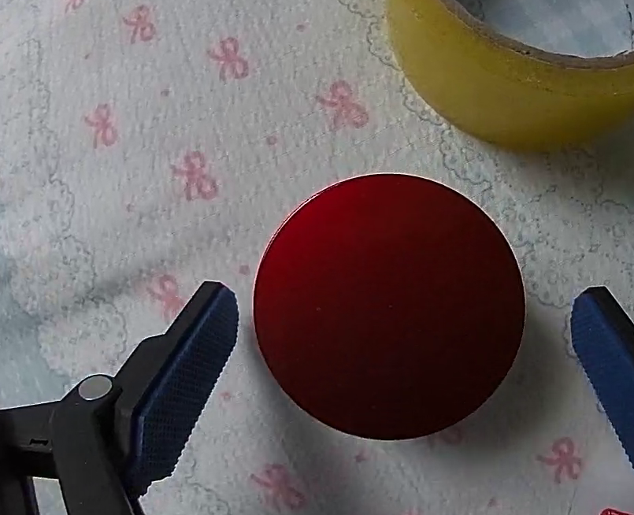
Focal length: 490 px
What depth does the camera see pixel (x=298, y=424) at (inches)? Roughly 5.0in.
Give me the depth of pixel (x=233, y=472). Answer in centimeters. Roughly 12.9cm.
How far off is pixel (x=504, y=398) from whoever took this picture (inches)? Roughly 4.7in.
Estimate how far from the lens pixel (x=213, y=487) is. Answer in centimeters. Roughly 13.0cm.
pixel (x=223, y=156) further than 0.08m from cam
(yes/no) Yes.
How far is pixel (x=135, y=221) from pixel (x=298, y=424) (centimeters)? Roughly 7.4cm.
